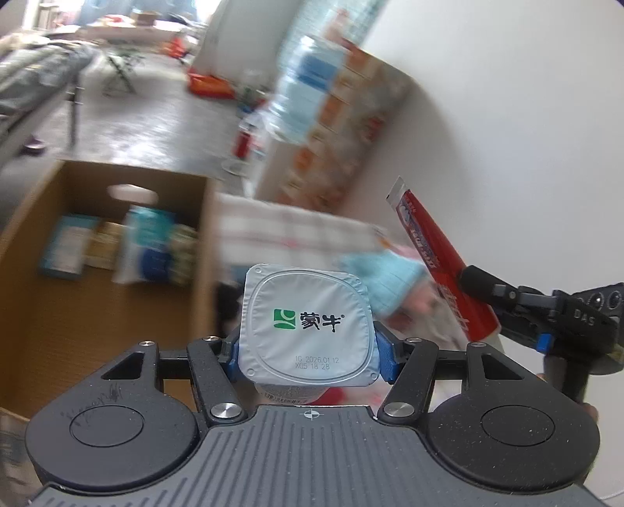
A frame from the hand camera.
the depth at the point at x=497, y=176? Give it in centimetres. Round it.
~50 cm

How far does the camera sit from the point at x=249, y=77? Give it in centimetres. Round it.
~191 cm

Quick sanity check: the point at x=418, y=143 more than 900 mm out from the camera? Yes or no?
No

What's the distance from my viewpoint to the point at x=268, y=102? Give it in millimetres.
~1890 mm

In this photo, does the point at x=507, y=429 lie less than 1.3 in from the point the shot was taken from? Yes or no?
No

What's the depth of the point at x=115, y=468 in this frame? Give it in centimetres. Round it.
~4 cm

